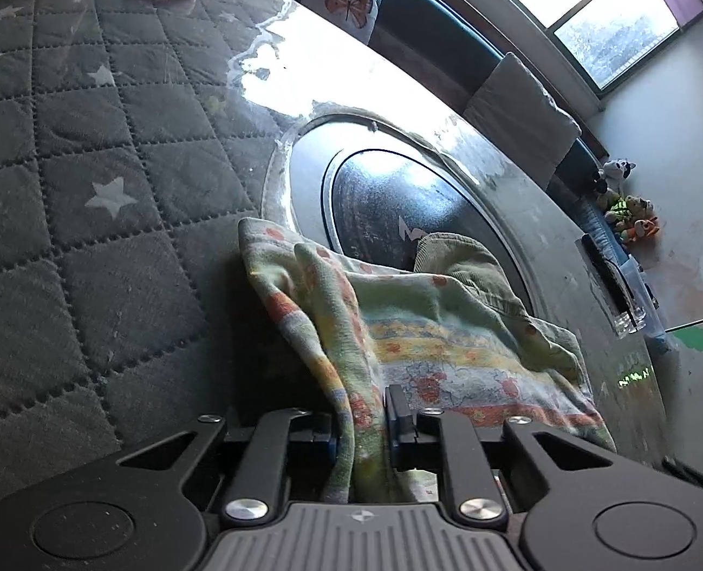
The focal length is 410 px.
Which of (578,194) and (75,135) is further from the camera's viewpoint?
(578,194)

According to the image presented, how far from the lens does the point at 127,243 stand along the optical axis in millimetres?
152

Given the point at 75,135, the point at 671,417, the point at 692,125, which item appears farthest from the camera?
the point at 692,125

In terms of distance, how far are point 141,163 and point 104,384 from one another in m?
0.112

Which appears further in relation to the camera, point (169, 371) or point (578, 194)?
point (578, 194)

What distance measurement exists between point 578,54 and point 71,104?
119.98 inches

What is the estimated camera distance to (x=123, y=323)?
0.135 metres

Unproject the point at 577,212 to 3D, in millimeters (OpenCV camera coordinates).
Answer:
(1257, -415, 1981)

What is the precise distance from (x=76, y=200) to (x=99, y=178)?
18mm

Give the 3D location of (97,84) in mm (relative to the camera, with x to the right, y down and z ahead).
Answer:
(-149, -119, 180)

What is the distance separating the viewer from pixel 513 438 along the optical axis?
0.084 metres

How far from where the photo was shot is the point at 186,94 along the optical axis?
22.1 cm

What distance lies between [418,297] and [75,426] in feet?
0.543

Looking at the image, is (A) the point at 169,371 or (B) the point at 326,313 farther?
(B) the point at 326,313

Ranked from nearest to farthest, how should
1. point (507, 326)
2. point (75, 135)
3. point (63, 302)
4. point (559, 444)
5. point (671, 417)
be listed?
point (559, 444) → point (63, 302) → point (75, 135) → point (507, 326) → point (671, 417)

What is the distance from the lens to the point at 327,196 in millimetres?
258

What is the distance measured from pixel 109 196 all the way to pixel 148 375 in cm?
8.4

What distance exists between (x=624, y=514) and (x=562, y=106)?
2739mm

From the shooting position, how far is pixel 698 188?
4.896ft

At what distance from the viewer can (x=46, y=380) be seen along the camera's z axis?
0.348 feet

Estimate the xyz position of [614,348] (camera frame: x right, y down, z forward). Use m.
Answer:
(0.378, 0.089, 0.486)

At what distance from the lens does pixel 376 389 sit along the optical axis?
0.151m

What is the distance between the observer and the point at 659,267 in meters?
1.598
